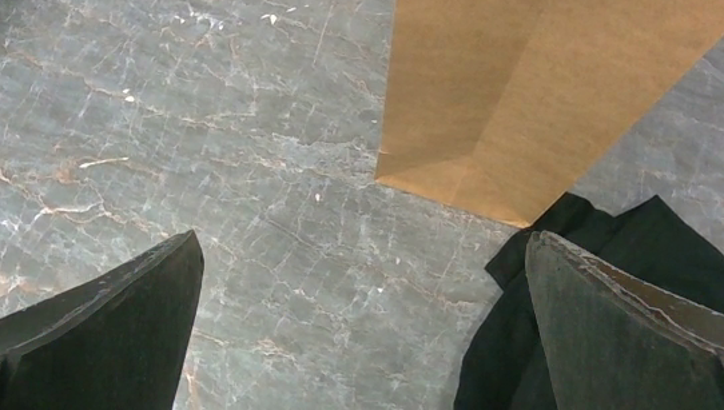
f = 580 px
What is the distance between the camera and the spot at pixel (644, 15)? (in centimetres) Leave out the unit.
20.6

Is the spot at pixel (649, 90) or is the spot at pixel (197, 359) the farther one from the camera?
spot at pixel (197, 359)

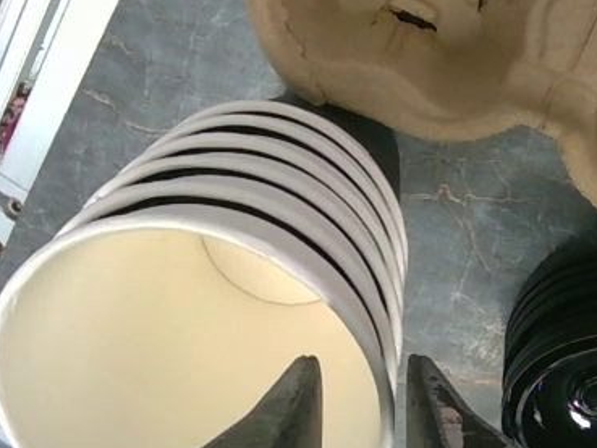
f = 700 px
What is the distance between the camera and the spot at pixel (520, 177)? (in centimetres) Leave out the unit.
30.9

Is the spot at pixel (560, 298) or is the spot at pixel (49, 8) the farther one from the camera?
spot at pixel (49, 8)

